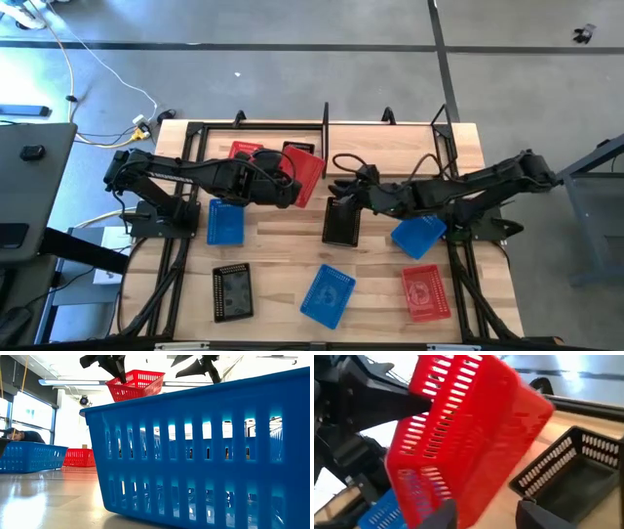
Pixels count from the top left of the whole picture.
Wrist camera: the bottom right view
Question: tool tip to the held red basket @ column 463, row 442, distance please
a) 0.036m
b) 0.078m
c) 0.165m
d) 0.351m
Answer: c) 0.165m

